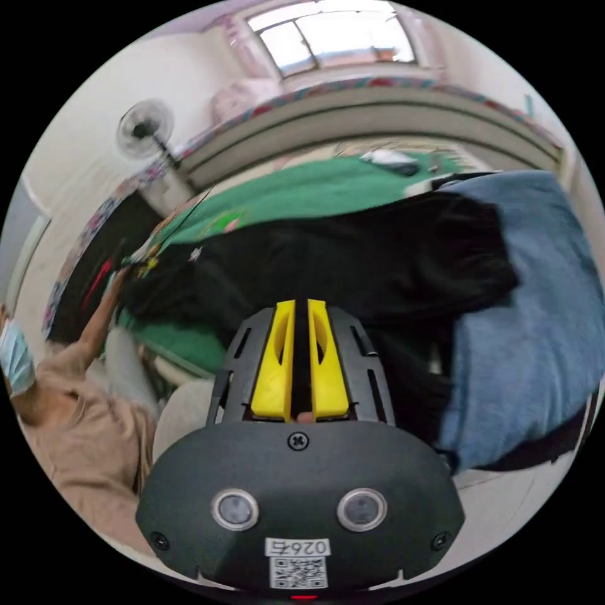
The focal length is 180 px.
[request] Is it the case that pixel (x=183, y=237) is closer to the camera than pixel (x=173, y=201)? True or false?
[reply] true
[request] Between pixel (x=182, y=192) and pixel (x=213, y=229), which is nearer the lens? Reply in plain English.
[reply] Pixel (x=213, y=229) is nearer the lens.
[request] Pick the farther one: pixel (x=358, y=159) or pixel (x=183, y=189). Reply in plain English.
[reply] It's pixel (x=183, y=189).
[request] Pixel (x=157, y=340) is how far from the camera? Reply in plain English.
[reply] The camera is 45.1 cm from pixel (x=157, y=340).
